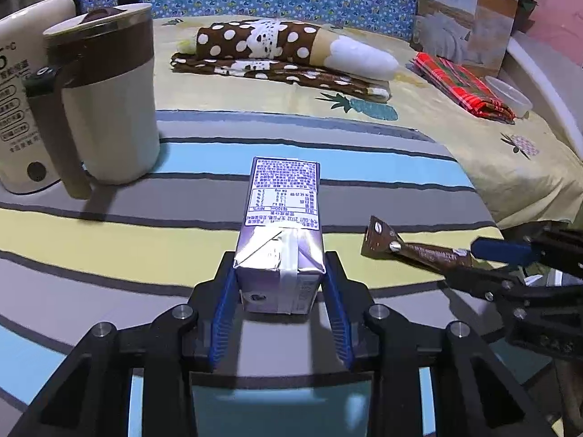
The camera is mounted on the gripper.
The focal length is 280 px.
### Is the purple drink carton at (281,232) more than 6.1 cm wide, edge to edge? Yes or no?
no

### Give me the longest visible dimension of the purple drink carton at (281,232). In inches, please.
3.2 in

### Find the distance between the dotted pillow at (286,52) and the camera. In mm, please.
548 mm

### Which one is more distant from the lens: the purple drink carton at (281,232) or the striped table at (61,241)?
the striped table

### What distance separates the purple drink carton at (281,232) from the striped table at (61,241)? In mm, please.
168 mm

